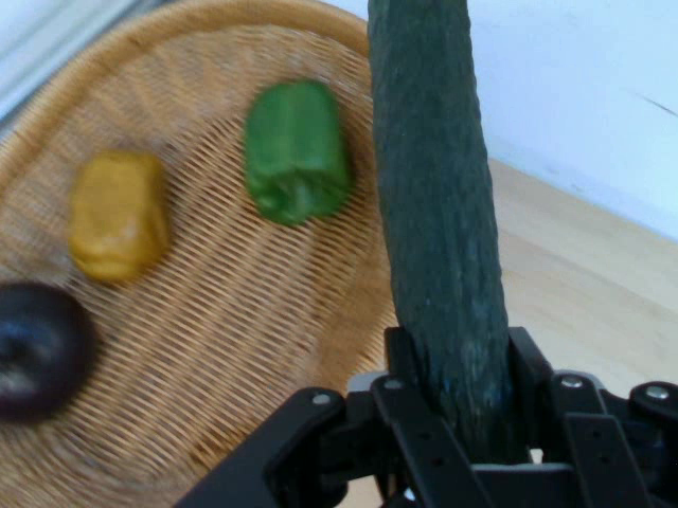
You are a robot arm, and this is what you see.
How wide must the gripper open to fit around the green pepper near x=298, y=152? Answer in millimeters. Digits only.
61
I'd like the distance from the camera to the green pepper near x=298, y=152. Answer in millimeters. Digits only.
374
